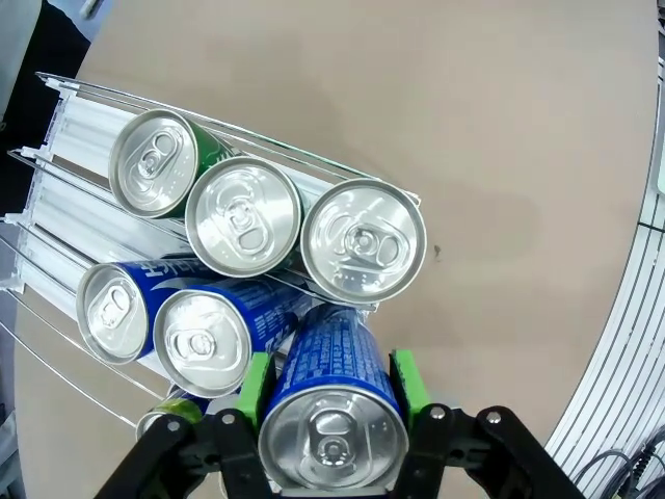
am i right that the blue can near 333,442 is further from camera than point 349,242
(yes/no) no
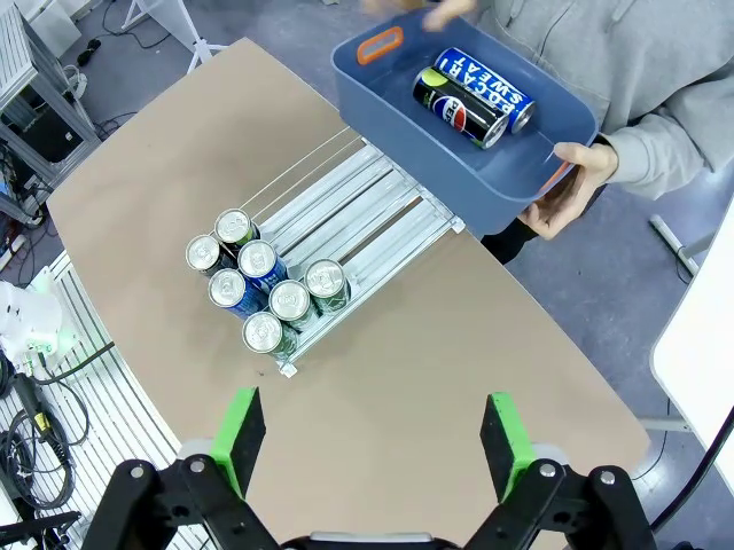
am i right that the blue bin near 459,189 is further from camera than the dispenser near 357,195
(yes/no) no
